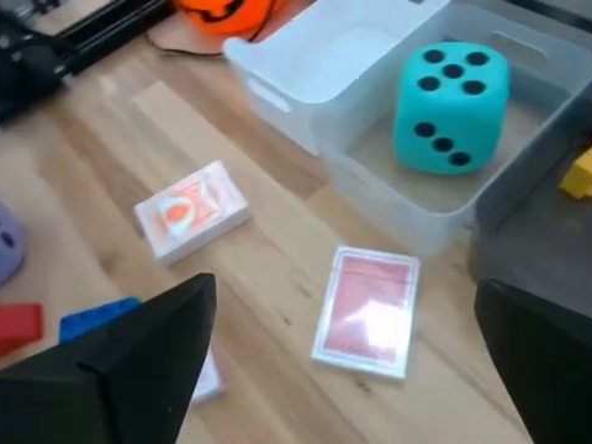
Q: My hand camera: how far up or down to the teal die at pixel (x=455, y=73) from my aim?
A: The TCP, moving up or down in the tool frame to center on the teal die, needs to go 2.2 in up.
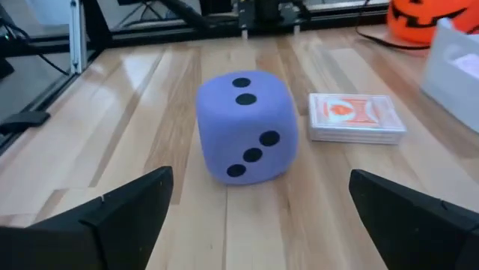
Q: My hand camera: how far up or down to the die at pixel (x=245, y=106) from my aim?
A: The TCP, moving up or down in the tool frame to center on the die, needs to go 0.4 in up.
